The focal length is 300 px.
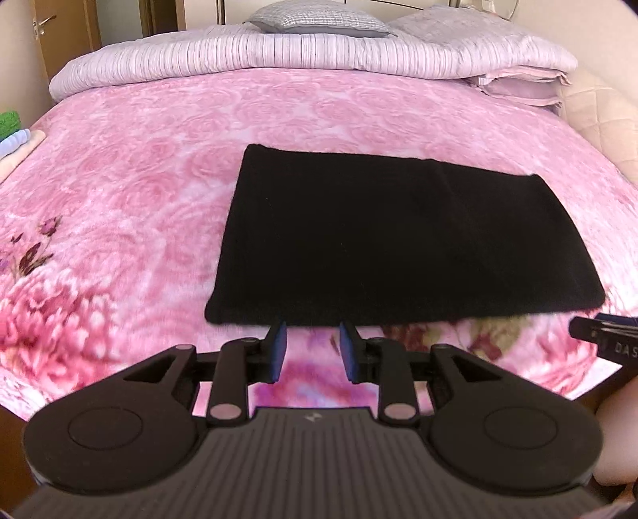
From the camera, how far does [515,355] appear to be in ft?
0.712

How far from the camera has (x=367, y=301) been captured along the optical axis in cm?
22.9

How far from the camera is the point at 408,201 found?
1.012 feet

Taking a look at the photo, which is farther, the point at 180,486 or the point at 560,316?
the point at 560,316

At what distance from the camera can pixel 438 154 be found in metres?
0.454

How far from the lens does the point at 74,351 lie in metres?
0.191

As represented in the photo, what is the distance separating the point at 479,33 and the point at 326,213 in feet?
3.239

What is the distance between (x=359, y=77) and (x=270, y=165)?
0.579 m

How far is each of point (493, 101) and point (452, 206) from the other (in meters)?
0.763

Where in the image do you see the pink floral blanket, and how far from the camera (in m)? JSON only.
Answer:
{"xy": [120, 192], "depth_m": 0.343}

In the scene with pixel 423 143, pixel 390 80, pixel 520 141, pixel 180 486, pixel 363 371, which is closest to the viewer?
pixel 180 486

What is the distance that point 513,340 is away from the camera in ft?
0.737

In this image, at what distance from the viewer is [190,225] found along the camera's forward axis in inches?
11.93

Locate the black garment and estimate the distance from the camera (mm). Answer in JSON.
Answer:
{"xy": [403, 244], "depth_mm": 267}

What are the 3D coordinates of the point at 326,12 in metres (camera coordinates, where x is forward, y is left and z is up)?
(0.719, -0.046, 0.774)

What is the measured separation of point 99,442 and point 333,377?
0.186 metres

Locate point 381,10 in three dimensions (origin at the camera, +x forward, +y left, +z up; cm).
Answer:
(164.0, -52.6, 184.2)

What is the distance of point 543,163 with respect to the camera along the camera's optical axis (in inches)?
19.44

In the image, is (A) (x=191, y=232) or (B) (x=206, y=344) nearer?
(B) (x=206, y=344)
